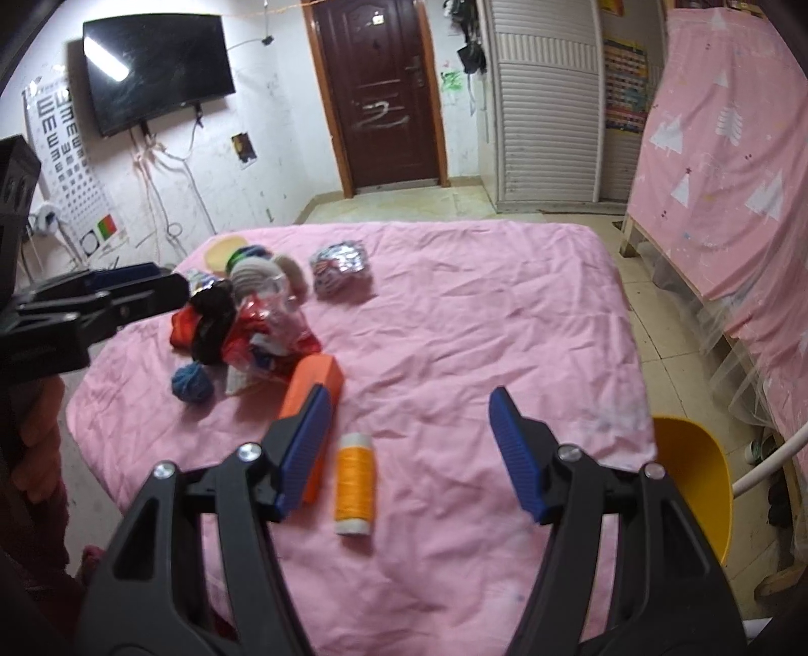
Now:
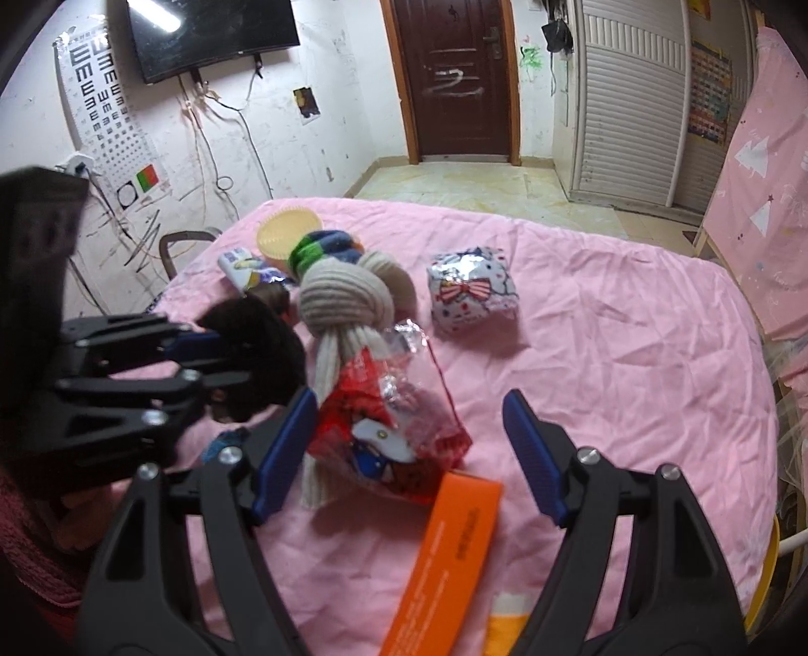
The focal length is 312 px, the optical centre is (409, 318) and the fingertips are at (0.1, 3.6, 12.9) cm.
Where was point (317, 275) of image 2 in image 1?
[237, 267]
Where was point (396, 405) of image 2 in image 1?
[273, 323]
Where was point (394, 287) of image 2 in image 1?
[288, 272]
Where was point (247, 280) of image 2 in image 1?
[195, 287]
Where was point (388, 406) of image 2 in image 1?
[268, 323]
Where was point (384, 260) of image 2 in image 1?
[281, 255]
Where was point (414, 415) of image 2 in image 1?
[284, 328]
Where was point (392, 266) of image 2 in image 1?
[286, 258]
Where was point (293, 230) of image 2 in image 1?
[228, 251]
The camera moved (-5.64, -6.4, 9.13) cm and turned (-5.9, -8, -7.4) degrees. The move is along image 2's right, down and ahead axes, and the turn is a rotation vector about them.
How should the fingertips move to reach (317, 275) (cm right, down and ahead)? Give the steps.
In image 1: (237, 267)
Lens distortion: too large to triangulate
Depth ≈ 15.8 cm
Right of the camera = (x - centre x) · depth / focal length = (317 - 409) · 15.8 / 312 = -4.7 cm
Down from the camera = (y - centre y) · depth / focal length = (275 - 318) · 15.8 / 312 = -2.2 cm
Offset = (right, down, depth) - fingertips = (-4.7, -2.2, 15.8) - (0.1, 3.6, 12.9) = (-4.8, -5.8, 2.9) cm
Between the fingers? no
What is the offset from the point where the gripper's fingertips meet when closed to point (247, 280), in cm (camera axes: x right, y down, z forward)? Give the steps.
In image 1: (195, 287)
Lens distortion: too large to triangulate
Depth ≈ 20.6 cm
Right of the camera ≈ -11.9 cm
Down from the camera ≈ -2.8 cm
Offset = (right, down, depth) - fingertips = (-11.9, -2.8, 20.6) - (0.1, 3.6, 12.9) = (-12.0, -6.4, 7.7) cm
Between the fingers? no
